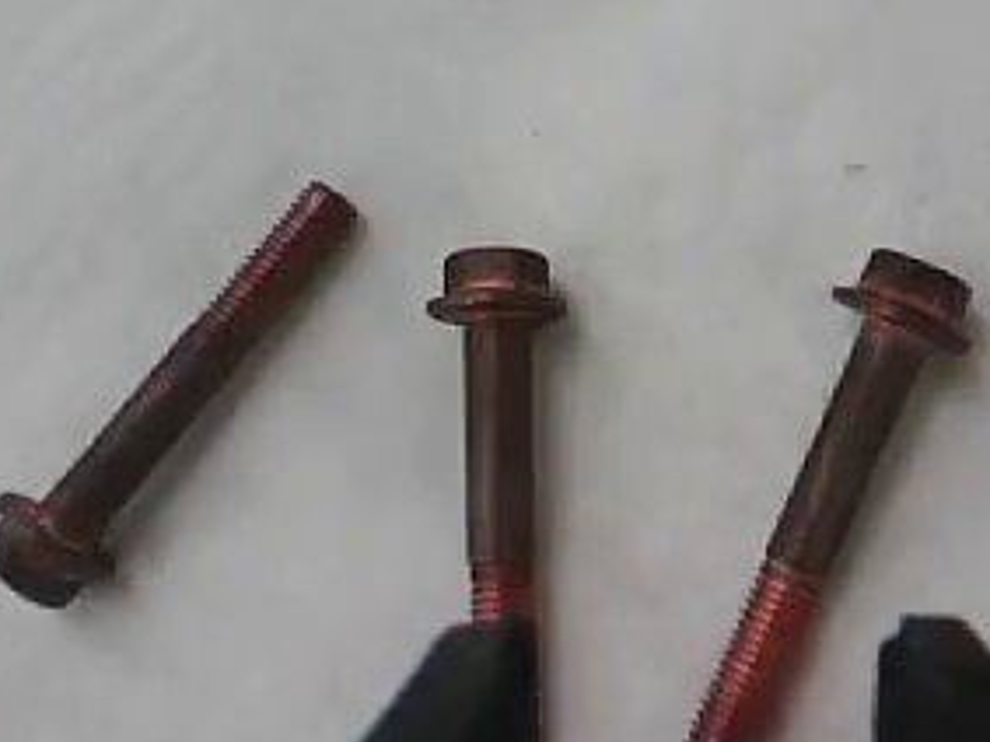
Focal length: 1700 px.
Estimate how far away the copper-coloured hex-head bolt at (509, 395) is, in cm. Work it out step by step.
Real span ~ 5.0 cm
Edges: (487, 246), (538, 592)
Span in the image = sqrt((538 - 487)**2 + (592 - 246)**2) = 350 px
Depth = focal length * real span / span in the image = 1700 * 5.0 / 350 = 24.3 cm
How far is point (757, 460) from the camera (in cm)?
24.0
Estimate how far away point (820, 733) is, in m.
0.228
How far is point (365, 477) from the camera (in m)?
0.253
